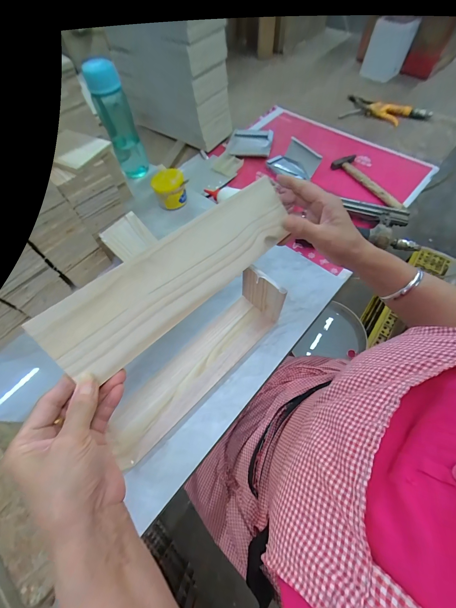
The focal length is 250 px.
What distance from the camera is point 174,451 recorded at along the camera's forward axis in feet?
1.260

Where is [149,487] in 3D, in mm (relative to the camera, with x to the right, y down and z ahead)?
(-116, 271, 365)

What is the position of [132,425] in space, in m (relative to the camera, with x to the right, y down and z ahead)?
(-0.154, 0.195, 0.399)

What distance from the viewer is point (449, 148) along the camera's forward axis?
0.726 m

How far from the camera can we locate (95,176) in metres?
0.431

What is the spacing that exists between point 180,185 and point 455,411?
62.7 cm

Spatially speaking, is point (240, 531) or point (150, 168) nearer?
point (240, 531)

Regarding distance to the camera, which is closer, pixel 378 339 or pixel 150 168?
pixel 150 168

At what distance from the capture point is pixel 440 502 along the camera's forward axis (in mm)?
134

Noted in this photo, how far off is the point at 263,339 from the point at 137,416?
0.821 ft

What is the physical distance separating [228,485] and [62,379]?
339mm

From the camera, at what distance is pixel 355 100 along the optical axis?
881mm

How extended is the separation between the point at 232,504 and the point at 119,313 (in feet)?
1.206

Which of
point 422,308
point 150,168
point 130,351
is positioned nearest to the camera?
point 130,351

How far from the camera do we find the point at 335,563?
0.145 metres

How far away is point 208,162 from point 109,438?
73.9cm

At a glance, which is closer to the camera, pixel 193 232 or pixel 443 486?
pixel 443 486

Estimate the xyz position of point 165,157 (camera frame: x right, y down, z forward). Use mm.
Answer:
(-224, -528, 895)

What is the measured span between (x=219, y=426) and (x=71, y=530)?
0.253m

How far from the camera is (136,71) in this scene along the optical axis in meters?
0.715

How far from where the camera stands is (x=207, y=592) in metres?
0.762

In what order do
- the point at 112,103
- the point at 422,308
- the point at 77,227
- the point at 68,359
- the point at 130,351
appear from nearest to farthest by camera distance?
the point at 68,359 < the point at 130,351 < the point at 422,308 < the point at 77,227 < the point at 112,103

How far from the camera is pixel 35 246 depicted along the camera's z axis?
0.427 metres
